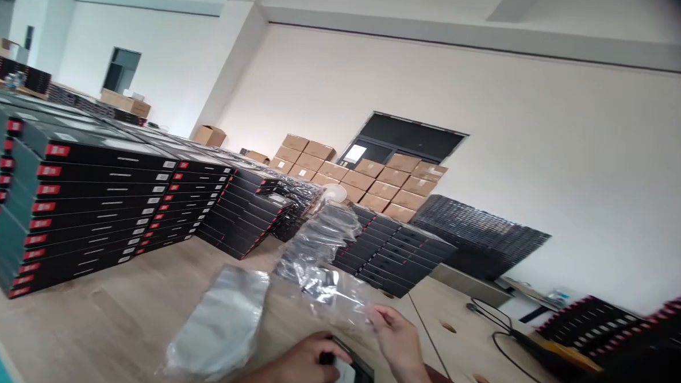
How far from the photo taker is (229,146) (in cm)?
301.8

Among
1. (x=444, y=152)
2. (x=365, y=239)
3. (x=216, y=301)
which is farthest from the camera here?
(x=444, y=152)

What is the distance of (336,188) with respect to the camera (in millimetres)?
2242

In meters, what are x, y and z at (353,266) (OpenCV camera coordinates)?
(0.044, 0.411, 0.806)

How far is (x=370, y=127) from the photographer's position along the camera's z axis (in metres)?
2.77

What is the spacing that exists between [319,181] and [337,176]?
0.813 feet

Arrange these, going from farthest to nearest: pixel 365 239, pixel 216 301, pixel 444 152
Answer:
pixel 444 152 > pixel 365 239 > pixel 216 301

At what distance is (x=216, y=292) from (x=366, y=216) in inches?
22.81

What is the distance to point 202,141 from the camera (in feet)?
8.95

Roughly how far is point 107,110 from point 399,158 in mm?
2634

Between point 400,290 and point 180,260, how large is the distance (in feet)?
2.64

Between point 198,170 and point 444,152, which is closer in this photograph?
point 198,170

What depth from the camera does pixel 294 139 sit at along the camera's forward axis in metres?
2.37

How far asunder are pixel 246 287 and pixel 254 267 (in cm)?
8.9

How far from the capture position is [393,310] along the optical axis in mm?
427

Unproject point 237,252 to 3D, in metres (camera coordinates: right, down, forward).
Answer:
(-0.314, 0.255, 0.508)

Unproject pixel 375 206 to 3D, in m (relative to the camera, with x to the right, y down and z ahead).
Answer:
(0.387, 0.251, 2.461)

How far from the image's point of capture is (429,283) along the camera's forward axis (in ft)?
3.81

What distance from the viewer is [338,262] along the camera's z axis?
0.80m

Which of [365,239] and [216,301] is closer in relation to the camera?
[216,301]

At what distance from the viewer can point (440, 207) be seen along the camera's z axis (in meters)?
2.68

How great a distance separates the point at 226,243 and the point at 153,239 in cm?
19.9

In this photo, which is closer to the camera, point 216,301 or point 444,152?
point 216,301
